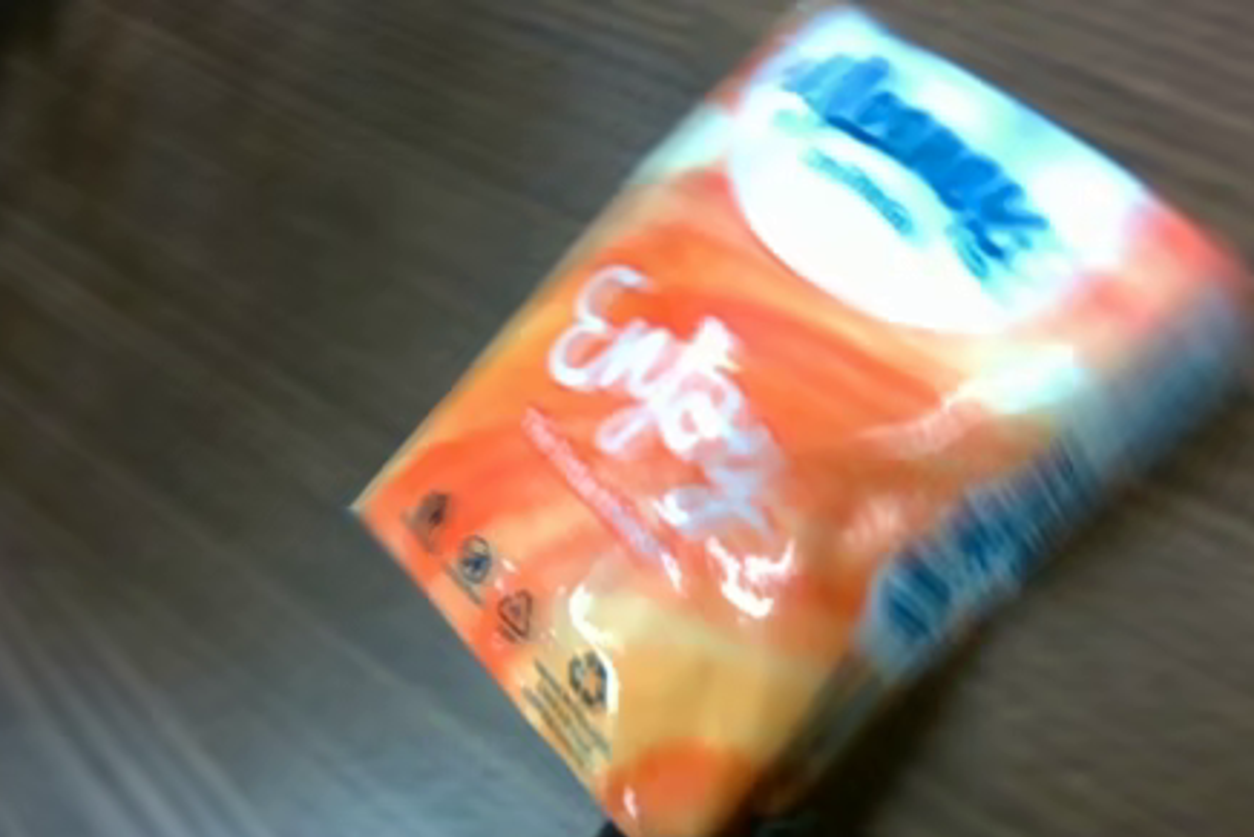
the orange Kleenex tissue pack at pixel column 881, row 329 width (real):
7.0 centimeters
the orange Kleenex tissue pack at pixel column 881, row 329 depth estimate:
7.9 centimeters
